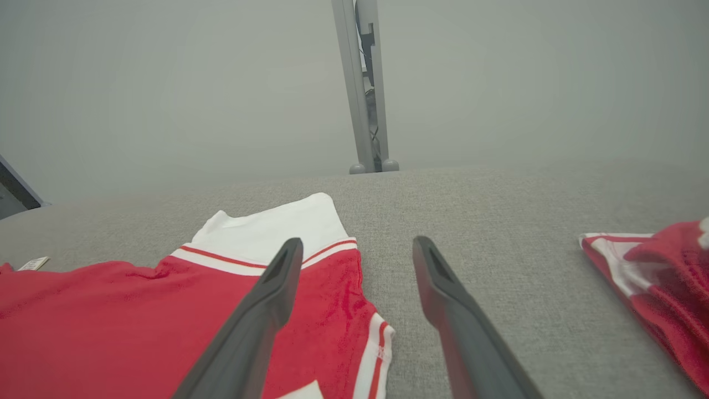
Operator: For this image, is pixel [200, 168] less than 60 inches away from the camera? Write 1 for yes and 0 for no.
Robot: 1
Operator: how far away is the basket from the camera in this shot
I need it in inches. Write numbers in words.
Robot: basket not visible
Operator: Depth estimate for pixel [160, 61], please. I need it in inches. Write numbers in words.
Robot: twenty-one inches
